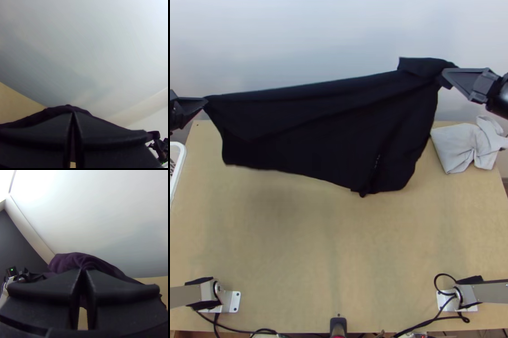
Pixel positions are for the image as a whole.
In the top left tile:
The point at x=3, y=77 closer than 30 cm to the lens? No
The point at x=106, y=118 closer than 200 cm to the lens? Yes
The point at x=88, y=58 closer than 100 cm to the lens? Yes
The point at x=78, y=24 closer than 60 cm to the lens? Yes
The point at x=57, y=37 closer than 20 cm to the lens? No
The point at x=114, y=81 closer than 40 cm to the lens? No
